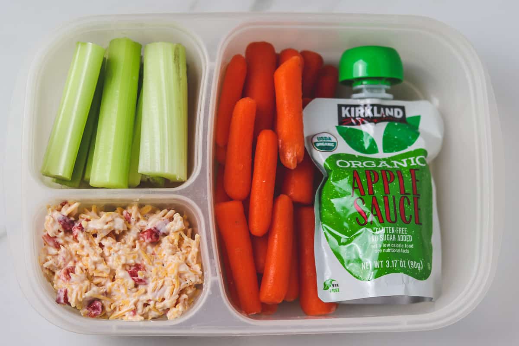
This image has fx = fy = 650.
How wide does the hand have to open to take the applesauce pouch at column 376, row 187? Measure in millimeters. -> Around 60 mm.
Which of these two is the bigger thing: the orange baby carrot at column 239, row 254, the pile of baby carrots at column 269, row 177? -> The pile of baby carrots.
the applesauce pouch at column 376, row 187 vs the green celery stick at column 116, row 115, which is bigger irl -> The applesauce pouch.
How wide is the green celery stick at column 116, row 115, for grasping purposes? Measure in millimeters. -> Around 18 mm.
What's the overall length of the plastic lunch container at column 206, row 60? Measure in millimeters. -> Around 255 mm.
